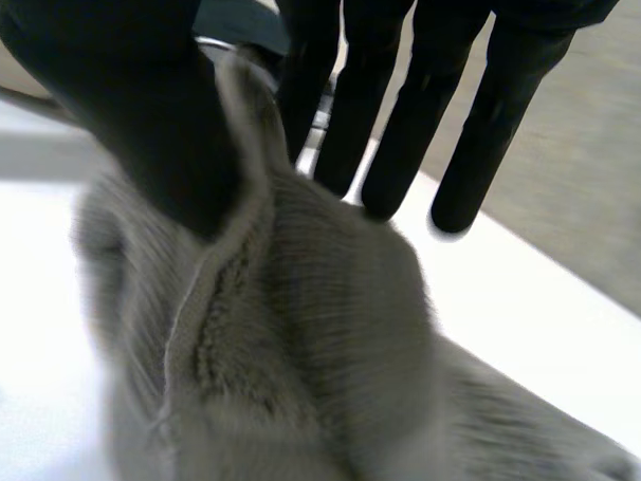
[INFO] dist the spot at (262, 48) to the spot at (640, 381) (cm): 53.8
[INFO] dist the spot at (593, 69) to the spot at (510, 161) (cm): 15.9
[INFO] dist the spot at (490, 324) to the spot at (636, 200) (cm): 32.9
